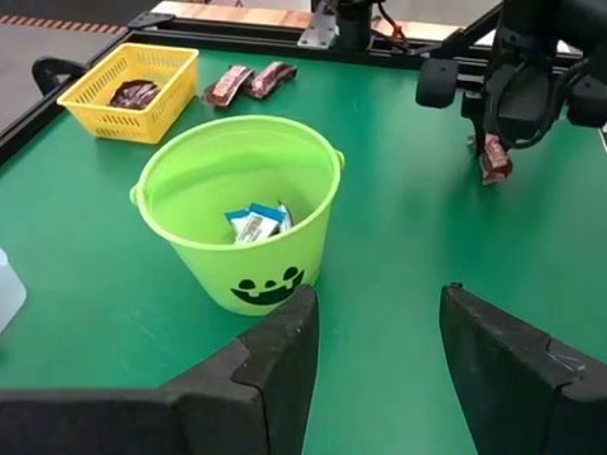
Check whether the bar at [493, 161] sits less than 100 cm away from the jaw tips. Yes
